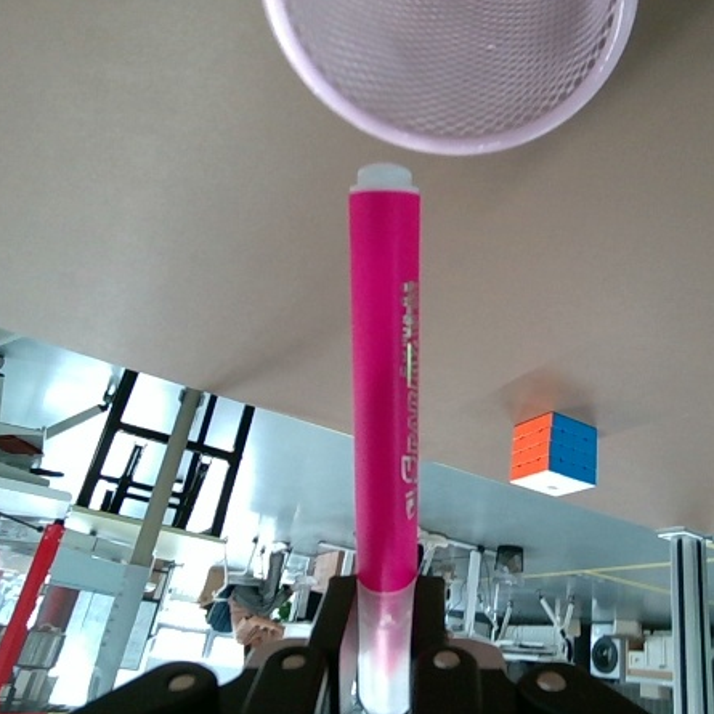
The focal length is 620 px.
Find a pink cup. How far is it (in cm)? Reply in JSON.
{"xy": [453, 66], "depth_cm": 18.7}
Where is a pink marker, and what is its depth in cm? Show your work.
Pixel: (384, 385)
Endpoints: (353, 442), (417, 442)
Size in the image = 417 - 353 = 64 px
True size ≈ 1.4 cm
Depth = focal length · true size / size in the image = 620 · 1.4 / 64 = 13.6 cm
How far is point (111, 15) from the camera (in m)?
0.264
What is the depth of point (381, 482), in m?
0.136
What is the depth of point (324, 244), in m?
0.393
